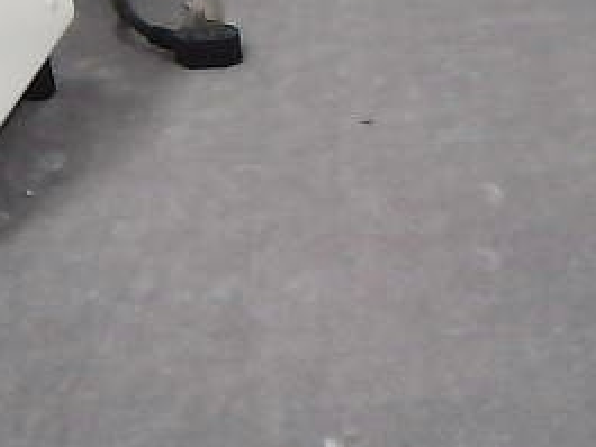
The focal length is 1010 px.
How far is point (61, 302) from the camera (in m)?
0.37
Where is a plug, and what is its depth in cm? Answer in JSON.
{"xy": [208, 41], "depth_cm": 55.7}
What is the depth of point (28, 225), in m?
0.42
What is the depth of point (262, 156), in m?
0.47
